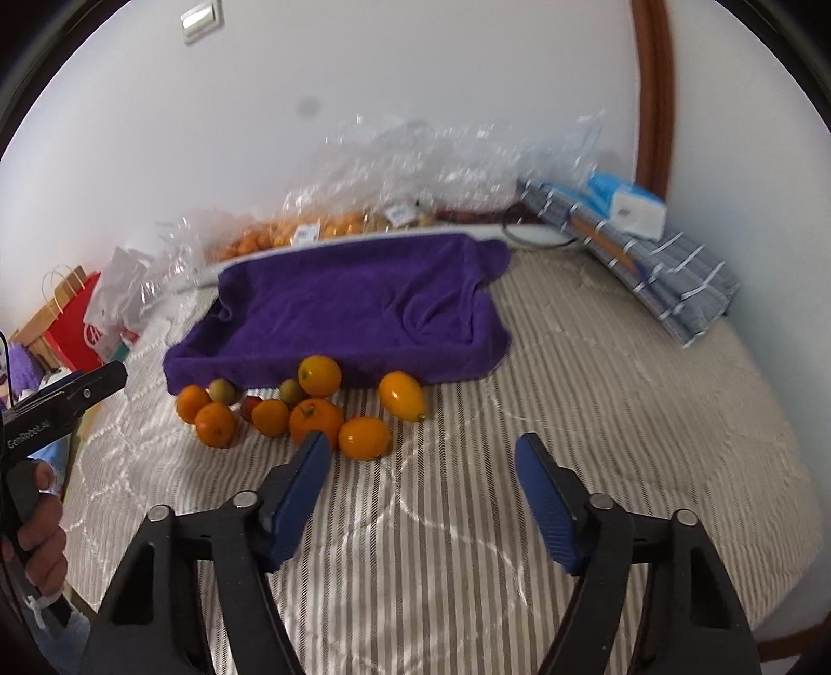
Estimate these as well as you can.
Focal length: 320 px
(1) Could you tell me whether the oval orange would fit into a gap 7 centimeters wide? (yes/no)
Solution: yes
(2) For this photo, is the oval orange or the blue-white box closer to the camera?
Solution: oval orange
